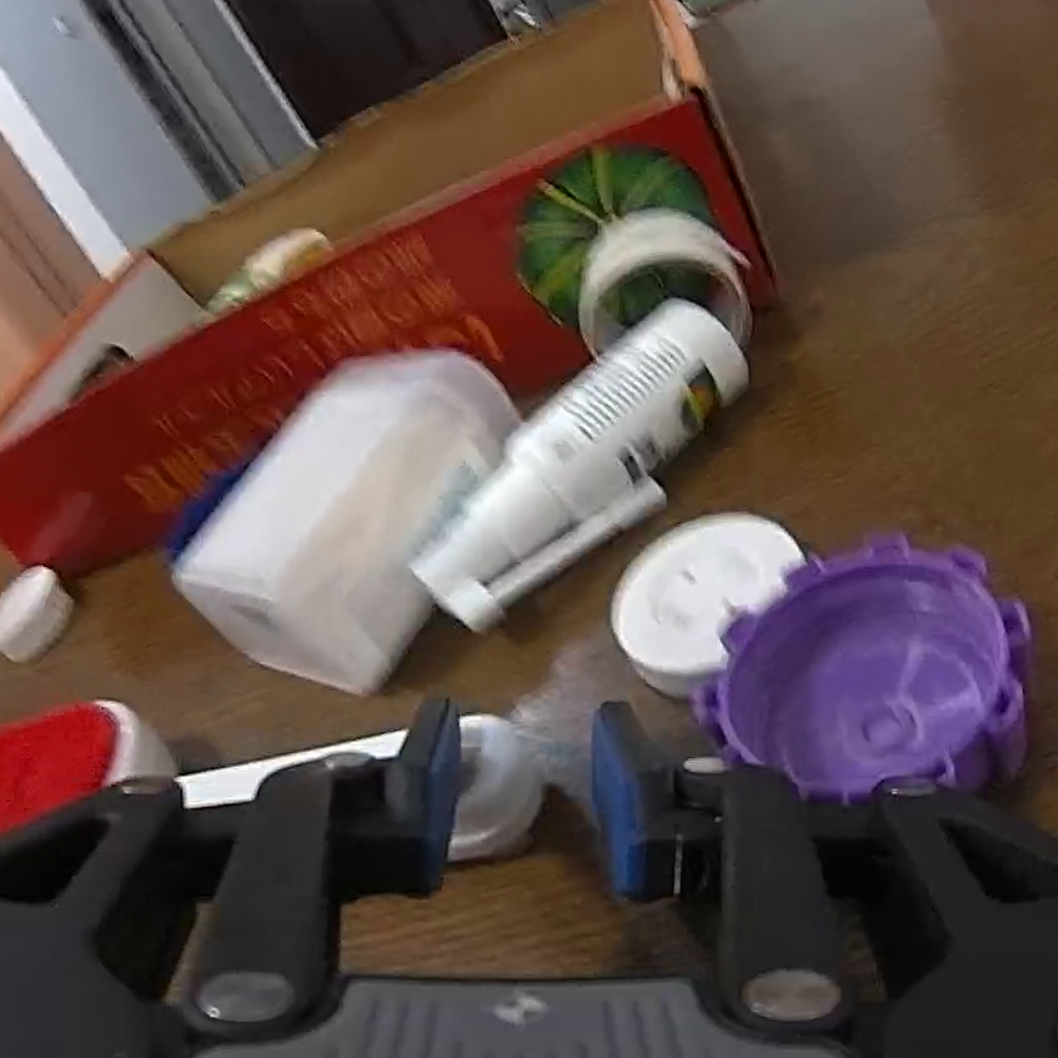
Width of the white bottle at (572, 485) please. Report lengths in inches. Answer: 1.3 inches
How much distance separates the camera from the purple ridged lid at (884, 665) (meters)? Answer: 0.140 meters
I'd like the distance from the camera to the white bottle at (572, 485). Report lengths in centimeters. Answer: 20.9 centimeters
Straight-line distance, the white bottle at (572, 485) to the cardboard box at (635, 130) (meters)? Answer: 0.097 meters
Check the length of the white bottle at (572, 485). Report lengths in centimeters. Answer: 9.5 centimeters
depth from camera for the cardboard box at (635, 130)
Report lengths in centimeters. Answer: 22.8 centimeters
